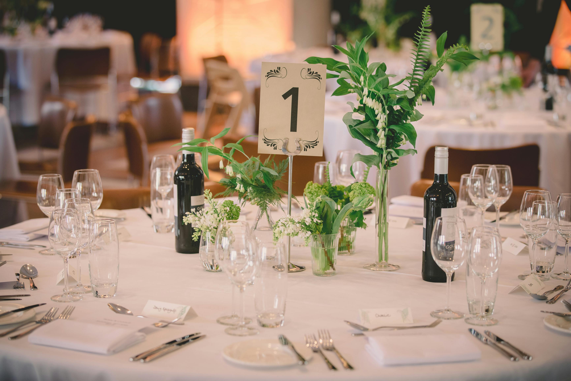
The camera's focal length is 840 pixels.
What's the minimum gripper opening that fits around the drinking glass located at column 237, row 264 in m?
0.07
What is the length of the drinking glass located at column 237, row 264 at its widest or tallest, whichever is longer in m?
0.22
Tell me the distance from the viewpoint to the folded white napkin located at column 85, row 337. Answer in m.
1.57
